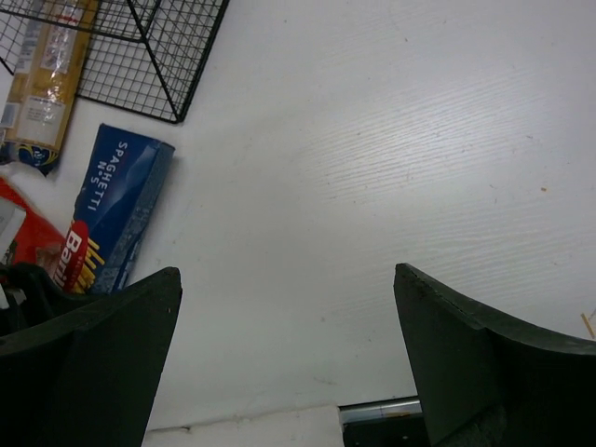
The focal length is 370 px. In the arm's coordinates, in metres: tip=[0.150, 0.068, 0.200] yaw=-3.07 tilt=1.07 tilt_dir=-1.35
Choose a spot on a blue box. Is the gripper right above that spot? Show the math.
Blue box: pixel (116, 214)
Where the gripper would land: (349, 282)
Error right in the picture: about -0.215 m
Error up in the picture: about 0.068 m
Picture right, in the arm's axes = (cos(yaw), sin(yaw)) = (cos(-3.07), sin(-3.07)) = (-0.997, -0.072)
Picture up, in the arm's axes = (-sin(yaw), cos(yaw)) = (0.072, -0.997)
Move = error right * picture right + error up * picture up = -0.215 * (-0.997, -0.072) + 0.068 * (0.072, -0.997) = (0.219, -0.052) m
Target = tip + move = (0.150, 0.068) + (0.219, -0.052) = (0.369, 0.016) m
Distance to move = sqrt(0.219^2 + (-0.052)^2) = 0.225 m
Lined up (within 0.02 m)? 0.225 >= 0.02, so no
